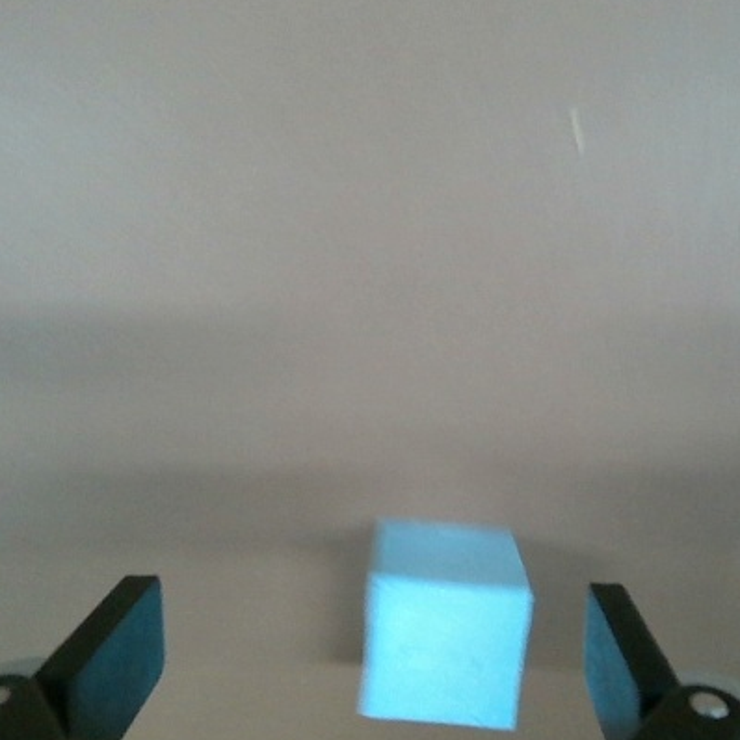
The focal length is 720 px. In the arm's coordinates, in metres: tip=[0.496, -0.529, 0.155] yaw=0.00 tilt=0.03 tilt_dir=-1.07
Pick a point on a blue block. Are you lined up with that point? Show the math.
Blue block: at (445, 623)
Where the gripper would land: (393, 451)
Gap right in the picture ≈ 0.021 m
Gap up in the picture ≈ -0.055 m
Picture right, in the arm's axes = (cos(yaw), sin(yaw)) = (cos(0.00), sin(0.00)) = (1.000, 0.000)
Picture up, in the arm's axes = (-sin(yaw), cos(yaw)) = (0.000, 1.000)
Move = gap right * picture right + gap up * picture up = 0.021 * (1.000, 0.000) + (-0.055) * (0.000, 1.000) = (0.021, -0.055) m
Goal = tip + move = (0.496, -0.529) + (0.021, -0.055) = (0.517, -0.584) m
Length of the move = sqrt(0.021^2 + (-0.055)^2) = 0.059 m
Lined up (within 0.02 m)? 0.059 >= 0.02, so no
